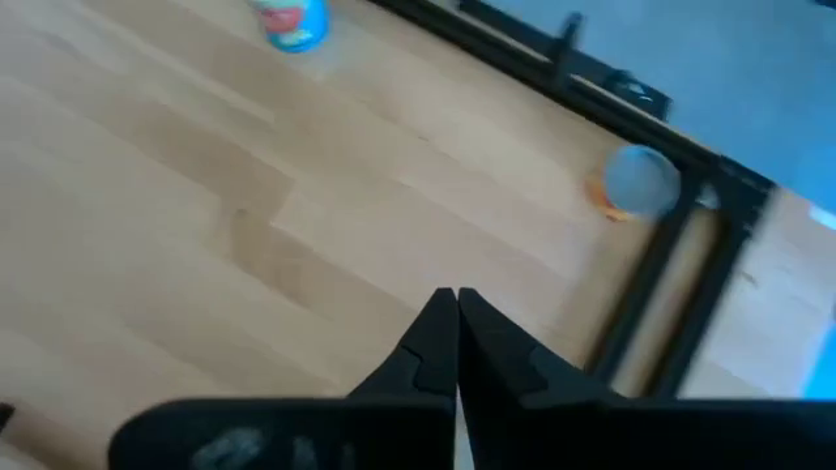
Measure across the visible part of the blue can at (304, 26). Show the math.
Actual size ≈ 5.8 cm
Opposite edges: (264, 26), (327, 26)
Size in pixels = 327 - 264 = 63 px
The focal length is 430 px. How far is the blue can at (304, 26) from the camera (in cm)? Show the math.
Distance from the camera = focal length × actual size / size in pixels = 430 × 5.8 / 63 = 39.6 cm
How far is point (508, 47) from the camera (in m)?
0.407
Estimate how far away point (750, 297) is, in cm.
38.7
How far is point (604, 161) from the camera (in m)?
0.405
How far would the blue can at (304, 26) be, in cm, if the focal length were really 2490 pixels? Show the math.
Distance from the camera = focal length × actual size / size in pixels = 2490 × 5.8 / 63 = 229.2 cm
